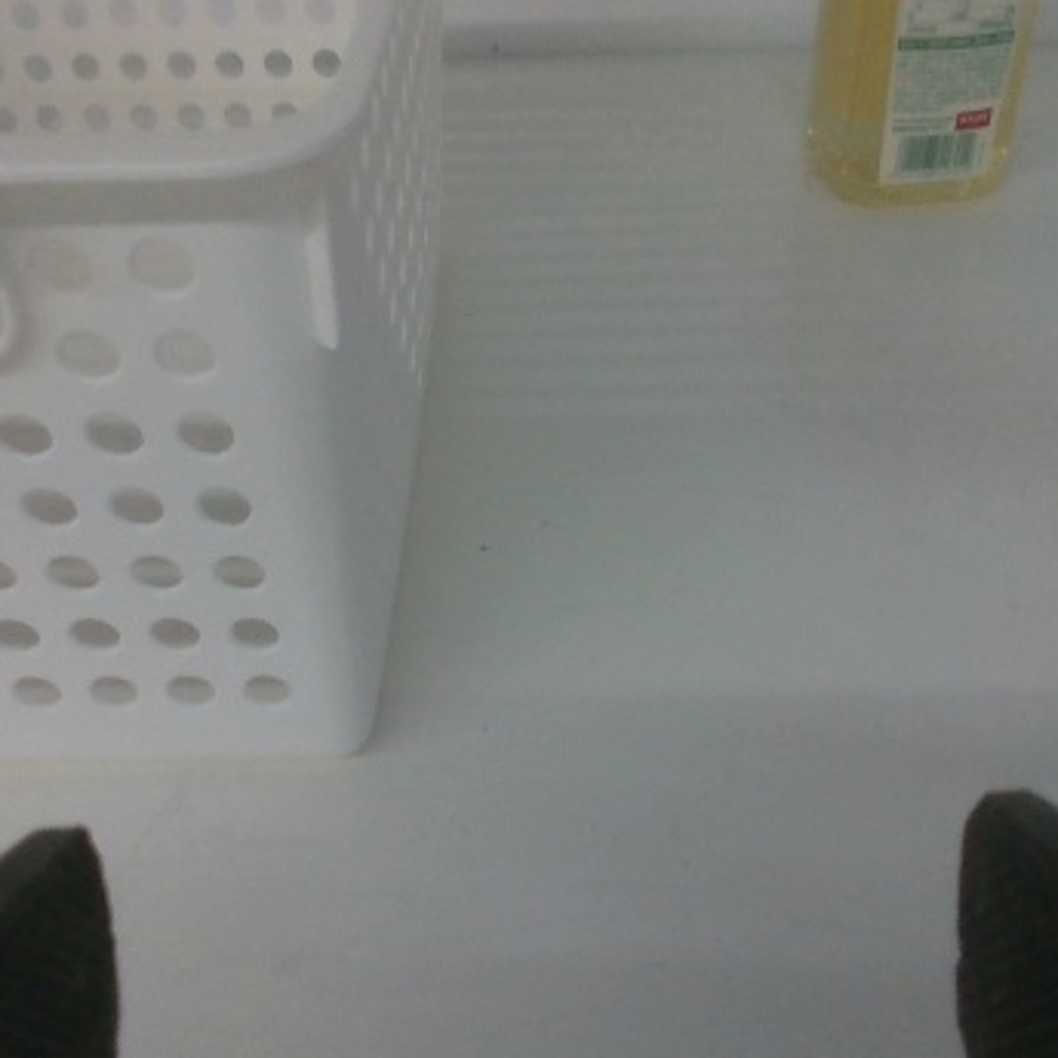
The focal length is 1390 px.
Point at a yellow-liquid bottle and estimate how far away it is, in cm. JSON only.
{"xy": [918, 81], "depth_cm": 44.5}
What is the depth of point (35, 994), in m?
0.099
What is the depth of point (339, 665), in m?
0.275
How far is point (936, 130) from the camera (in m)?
0.458
